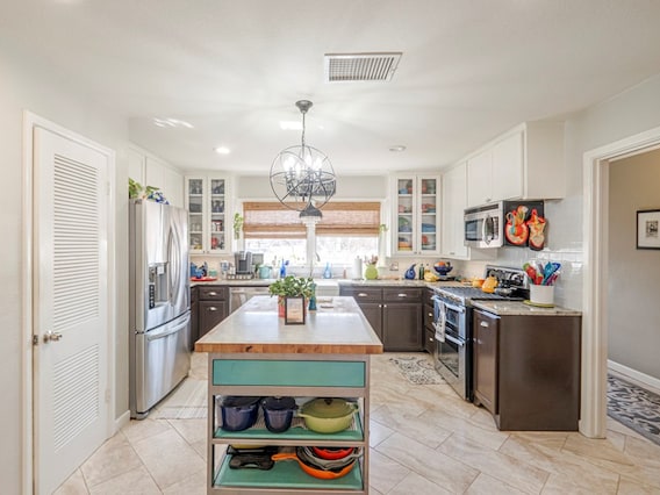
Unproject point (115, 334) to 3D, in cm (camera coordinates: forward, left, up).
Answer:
(257, 162, -65)

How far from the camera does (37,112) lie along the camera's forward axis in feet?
6.15

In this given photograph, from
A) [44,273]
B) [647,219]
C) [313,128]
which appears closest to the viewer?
[44,273]

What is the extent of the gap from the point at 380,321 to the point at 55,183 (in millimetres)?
3724

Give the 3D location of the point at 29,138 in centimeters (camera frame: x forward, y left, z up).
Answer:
(180, 161, 58)

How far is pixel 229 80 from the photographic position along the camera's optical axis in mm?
2195

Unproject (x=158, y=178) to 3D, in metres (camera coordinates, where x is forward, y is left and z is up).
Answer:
(4.20, 2.10, 0.85)

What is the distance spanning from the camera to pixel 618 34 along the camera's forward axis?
179 cm

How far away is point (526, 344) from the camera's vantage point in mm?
2806

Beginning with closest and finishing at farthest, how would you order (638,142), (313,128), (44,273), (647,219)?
(44,273) → (638,142) → (313,128) → (647,219)

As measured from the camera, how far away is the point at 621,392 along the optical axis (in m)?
3.52

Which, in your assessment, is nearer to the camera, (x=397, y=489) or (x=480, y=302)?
(x=397, y=489)

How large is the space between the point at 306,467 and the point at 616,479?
6.33ft

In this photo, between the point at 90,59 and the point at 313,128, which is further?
the point at 313,128

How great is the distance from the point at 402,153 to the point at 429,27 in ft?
7.96

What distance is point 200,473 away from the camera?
85.3 inches

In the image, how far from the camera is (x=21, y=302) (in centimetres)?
177

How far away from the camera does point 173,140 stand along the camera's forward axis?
3459mm

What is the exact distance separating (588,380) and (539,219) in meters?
1.34

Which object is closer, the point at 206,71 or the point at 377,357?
the point at 206,71

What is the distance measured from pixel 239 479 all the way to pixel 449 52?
2.57 metres

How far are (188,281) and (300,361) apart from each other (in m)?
2.21

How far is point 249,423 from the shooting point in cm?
193
